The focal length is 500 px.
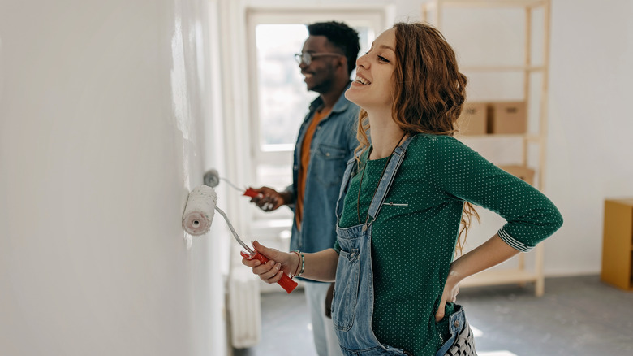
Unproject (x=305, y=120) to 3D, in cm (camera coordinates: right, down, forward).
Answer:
(-4, -23, 204)

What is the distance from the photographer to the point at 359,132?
135cm

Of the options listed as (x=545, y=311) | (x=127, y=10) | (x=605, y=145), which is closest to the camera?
(x=127, y=10)

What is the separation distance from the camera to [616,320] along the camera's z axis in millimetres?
3062

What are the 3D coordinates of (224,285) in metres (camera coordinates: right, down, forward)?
(-0.49, 0.58, 2.71)

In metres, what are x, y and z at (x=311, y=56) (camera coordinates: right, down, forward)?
(-0.02, -0.45, 1.85)

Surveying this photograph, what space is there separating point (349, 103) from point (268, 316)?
6.40ft

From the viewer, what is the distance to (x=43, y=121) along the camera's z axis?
1.43ft

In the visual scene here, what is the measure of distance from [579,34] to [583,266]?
178 cm

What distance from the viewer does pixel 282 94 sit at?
3768 mm

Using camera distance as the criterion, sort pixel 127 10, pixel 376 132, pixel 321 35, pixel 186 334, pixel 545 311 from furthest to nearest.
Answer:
pixel 545 311 → pixel 321 35 → pixel 376 132 → pixel 186 334 → pixel 127 10

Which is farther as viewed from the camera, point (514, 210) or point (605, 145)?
point (605, 145)

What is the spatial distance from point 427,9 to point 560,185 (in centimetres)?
169

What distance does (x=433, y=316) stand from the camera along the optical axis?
3.41 ft

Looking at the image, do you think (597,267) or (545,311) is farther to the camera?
(597,267)

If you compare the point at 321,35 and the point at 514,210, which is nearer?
the point at 514,210

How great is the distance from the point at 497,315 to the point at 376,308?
2.43 m

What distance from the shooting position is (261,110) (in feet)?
12.4

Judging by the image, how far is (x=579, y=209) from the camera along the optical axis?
392cm

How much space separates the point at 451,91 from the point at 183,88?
21.4 inches

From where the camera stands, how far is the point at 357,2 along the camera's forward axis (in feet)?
11.8

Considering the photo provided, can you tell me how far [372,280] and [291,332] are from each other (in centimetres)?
207

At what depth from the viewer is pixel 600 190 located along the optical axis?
3918mm
